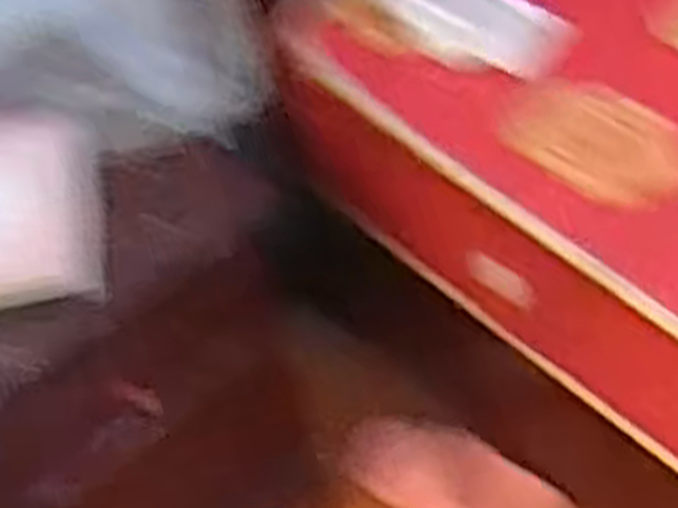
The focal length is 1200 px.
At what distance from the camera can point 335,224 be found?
1.228 m

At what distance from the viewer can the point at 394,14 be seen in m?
1.201

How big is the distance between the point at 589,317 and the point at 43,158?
516mm

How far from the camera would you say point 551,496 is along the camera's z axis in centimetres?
134.9

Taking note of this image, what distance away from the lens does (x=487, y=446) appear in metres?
1.345

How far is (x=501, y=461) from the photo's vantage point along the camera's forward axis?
134.6 centimetres

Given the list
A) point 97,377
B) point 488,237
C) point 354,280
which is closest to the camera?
point 97,377

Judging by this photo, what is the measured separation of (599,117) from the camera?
43.18 inches

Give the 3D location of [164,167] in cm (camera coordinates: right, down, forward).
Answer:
(-15.9, -7.9, 114.7)

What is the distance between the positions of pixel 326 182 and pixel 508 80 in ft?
0.676

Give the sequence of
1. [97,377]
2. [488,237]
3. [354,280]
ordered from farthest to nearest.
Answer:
[354,280] > [488,237] > [97,377]

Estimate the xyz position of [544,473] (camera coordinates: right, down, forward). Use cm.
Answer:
(23.4, 25.0, 133.7)

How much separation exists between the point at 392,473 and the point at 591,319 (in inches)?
14.01

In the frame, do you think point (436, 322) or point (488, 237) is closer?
point (488, 237)

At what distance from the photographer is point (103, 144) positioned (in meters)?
1.144

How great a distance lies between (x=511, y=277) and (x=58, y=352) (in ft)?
1.351

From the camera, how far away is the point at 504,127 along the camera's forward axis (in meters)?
1.129

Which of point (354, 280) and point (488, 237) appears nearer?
point (488, 237)

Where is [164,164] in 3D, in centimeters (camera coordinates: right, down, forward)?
(-15.8, -8.2, 114.7)

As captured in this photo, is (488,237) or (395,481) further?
(395,481)

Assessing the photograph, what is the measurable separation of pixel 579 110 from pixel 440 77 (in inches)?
6.07

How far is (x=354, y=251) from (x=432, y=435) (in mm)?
252

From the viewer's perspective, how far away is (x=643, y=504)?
4.311ft
